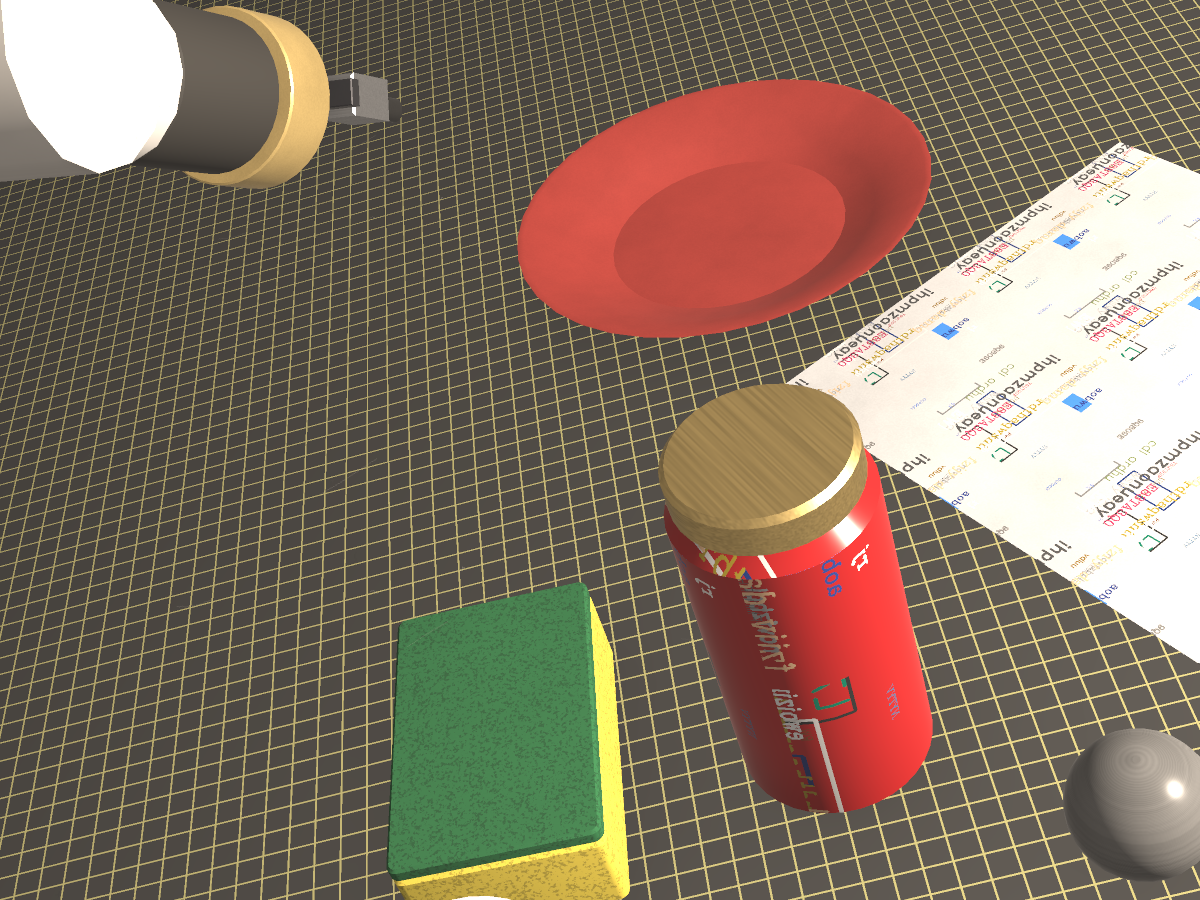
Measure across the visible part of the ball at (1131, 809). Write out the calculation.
True size ≈ 4.4 cm
Opposite edges: (1131, 729), (1131, 880)
Size in pixels = 880 - 729 = 151 px
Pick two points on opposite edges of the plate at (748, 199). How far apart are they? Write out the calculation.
True size ≈ 19.3 cm
Opposite edges: (523, 275), (924, 141)
Size in pixels = √((924 - 523)² + (275 - 141)²) = 423 px
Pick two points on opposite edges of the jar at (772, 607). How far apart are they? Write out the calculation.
True size ≈ 6.3 cm
Opposite edges: (700, 631), (898, 566)
Size in pixels = √((898 - 700)² + (631 - 566)²) = 208 px
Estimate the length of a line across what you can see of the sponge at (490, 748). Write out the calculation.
True size ≈ 7.8 cm
Opposite edges: (392, 756), (618, 739)
Size in pixels = √((618 - 392)² + (756 - 739)²) = 227 px
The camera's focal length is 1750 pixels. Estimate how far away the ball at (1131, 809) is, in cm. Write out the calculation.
Distance = focal length × true size / size in pixels = 1750 × 4.4 / 151 = 51.0 cm
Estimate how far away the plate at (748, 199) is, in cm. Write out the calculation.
Distance = focal length × true size / size in pixels = 1750 × 19.3 / 423 = 79.8 cm
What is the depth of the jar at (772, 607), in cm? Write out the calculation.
Distance = focal length × true size / size in pixels = 1750 × 6.3 / 208 = 53.0 cm
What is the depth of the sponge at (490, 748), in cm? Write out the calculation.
Distance = focal length × true size / size in pixels = 1750 × 7.8 / 227 = 60.1 cm
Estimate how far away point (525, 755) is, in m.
0.58
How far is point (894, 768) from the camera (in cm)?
56.5
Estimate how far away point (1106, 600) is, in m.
0.61
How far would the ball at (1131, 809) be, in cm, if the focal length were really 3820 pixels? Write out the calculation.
Distance = focal length × true size / size in pixels = 3820 × 4.4 / 151 = 111.3 cm
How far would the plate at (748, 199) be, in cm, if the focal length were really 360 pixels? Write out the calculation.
Distance = focal length × true size / size in pixels = 360 × 19.3 / 423 = 16.4 cm
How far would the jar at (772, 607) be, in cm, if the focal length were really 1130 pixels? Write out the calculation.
Distance = focal length × true size / size in pixels = 1130 × 6.3 / 208 = 34.2 cm
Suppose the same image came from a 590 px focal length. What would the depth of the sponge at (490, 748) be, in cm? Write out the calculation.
Distance = focal length × true size / size in pixels = 590 × 7.8 / 227 = 20.3 cm
